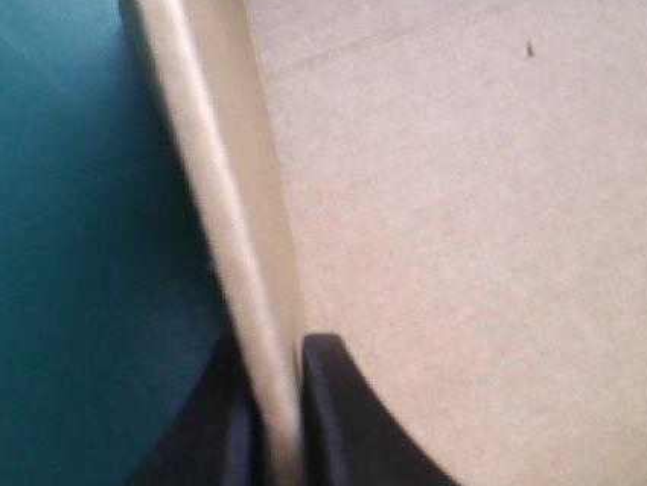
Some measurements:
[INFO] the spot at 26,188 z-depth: 17.6 cm
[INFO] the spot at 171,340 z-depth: 19.4 cm
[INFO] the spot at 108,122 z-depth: 17.8 cm
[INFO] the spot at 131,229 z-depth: 18.5 cm
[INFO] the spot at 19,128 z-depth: 17.3 cm
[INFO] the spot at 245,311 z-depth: 9.6 cm
